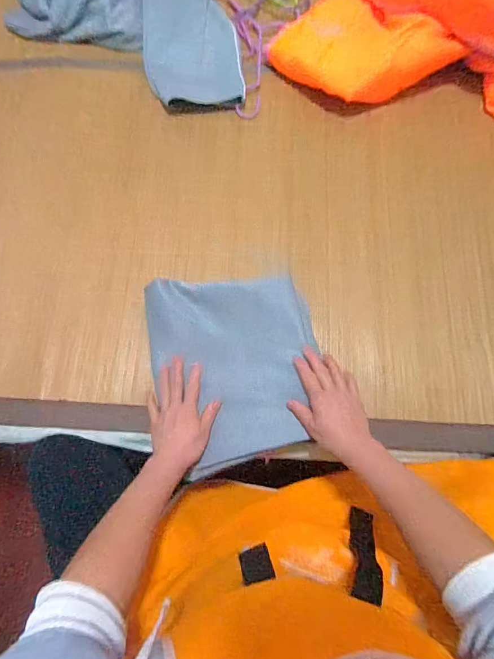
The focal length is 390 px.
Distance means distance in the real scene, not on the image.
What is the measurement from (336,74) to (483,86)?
282 mm

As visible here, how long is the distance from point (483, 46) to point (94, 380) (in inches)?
35.31

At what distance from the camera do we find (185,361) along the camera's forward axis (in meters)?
0.597

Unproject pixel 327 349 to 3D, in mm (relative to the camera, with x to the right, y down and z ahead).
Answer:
(130, 33, 633)

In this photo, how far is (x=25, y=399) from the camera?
0.602 meters

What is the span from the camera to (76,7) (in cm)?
78.2

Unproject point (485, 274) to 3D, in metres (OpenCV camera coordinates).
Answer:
(0.399, -0.091, 0.659)

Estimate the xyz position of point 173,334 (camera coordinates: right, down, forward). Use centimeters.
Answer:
(-11.7, 0.9, 60.1)

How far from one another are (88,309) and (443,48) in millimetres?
788

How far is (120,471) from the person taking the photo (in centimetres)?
57.4

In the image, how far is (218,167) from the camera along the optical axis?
71.2 centimetres

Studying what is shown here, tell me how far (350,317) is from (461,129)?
0.434 metres

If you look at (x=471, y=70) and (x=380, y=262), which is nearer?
(x=380, y=262)

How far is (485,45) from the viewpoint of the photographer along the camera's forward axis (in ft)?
2.312

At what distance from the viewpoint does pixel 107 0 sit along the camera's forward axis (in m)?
0.784

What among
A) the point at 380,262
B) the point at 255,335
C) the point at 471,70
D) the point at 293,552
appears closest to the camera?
the point at 293,552

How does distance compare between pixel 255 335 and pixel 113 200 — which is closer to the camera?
pixel 255 335

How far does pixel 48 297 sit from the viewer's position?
2.092 feet

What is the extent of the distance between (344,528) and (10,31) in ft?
3.799

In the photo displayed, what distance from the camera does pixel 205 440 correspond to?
53.9 cm

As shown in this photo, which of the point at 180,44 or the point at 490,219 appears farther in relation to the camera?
the point at 180,44

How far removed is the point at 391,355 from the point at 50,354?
552 mm

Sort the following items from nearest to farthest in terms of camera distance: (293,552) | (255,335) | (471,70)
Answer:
(293,552)
(255,335)
(471,70)
